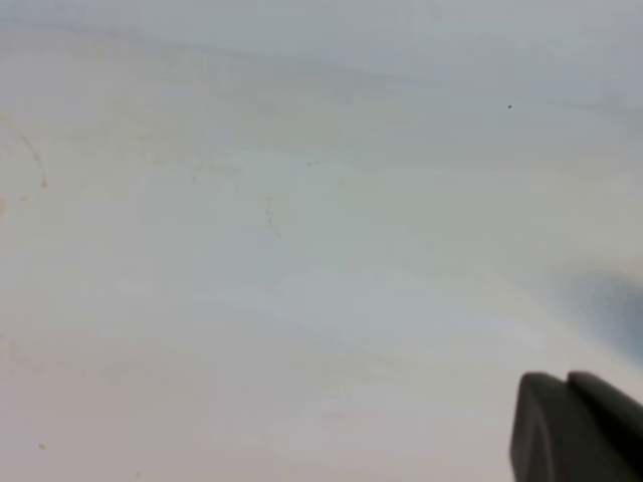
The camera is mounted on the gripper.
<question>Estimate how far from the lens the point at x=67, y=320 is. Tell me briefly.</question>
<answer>Measured from the camera, the point at x=67, y=320 is 28cm away.</answer>
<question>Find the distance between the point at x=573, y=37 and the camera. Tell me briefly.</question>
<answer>The estimated depth of the point at x=573, y=37 from the camera is 49cm.</answer>
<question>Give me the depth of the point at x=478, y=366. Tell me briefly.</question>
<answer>The point at x=478, y=366 lies at roughly 29cm from the camera.</answer>
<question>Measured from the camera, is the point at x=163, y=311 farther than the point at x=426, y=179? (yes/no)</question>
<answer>No</answer>
